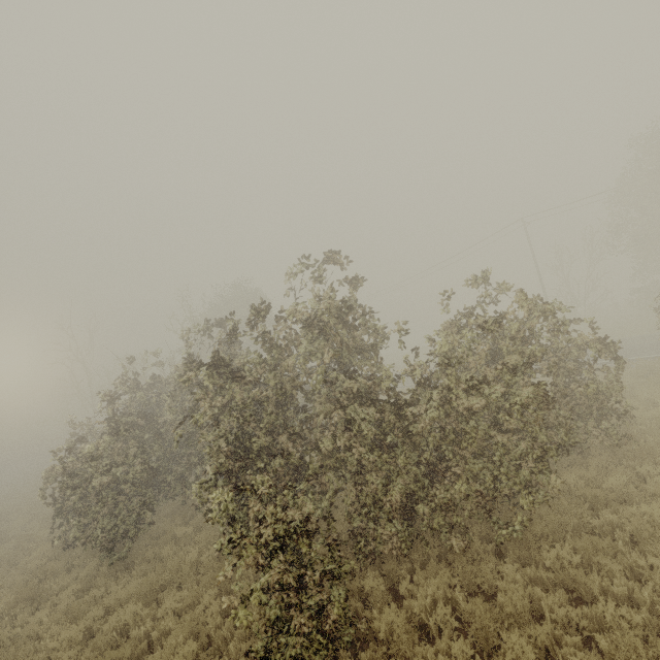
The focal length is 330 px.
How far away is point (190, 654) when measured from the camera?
5.98 m

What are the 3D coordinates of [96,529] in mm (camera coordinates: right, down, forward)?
(-7885, 6737, 11141)

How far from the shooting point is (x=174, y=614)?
7949 mm

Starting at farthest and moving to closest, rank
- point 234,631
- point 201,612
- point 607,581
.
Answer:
point 201,612 > point 234,631 > point 607,581

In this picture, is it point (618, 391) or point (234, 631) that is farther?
point (618, 391)

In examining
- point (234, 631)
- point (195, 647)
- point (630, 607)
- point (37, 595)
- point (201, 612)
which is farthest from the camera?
point (37, 595)

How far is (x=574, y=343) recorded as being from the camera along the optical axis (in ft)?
33.4

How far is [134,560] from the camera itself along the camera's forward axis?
10609 mm

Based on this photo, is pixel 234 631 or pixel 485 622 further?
pixel 234 631

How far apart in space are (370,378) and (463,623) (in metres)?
5.03

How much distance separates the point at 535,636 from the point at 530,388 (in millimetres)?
3867

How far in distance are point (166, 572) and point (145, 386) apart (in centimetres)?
904

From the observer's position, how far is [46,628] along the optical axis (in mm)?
8305

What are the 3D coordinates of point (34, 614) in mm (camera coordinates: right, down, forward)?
(-8345, 8024, 9320)

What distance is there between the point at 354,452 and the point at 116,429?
10111 mm

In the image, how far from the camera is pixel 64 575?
10.8 m

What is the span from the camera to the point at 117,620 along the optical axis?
302 inches

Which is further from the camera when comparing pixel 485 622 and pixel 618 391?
pixel 618 391

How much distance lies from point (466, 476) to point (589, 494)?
2.66 metres

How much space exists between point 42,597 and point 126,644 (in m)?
5.60

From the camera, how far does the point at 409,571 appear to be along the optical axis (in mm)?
7105

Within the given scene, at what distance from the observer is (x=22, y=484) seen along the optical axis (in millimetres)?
32312
